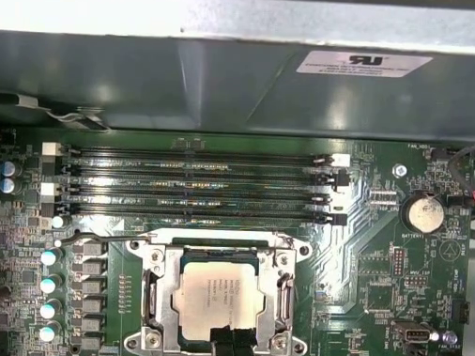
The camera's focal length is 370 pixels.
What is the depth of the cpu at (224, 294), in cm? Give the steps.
True size ≈ 4.7 cm
Endpoints: (174, 308), (257, 286)
Size in the image = √((257 − 174)² + (308 − 286)²) = 86 px
Depth = focal length × true size ÷ size in the image = 370 × 4.7 ÷ 86 = 20.2 cm
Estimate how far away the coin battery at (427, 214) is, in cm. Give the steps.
True size ≈ 2.3 cm
Endpoints: (402, 214), (444, 214)
Size in the image = 444 − 402 = 42 px
Depth = focal length × true size ÷ size in the image = 370 × 2.3 ÷ 42 = 20.3 cm
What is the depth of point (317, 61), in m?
0.097
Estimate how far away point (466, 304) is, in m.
0.210
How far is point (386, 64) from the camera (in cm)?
9.7
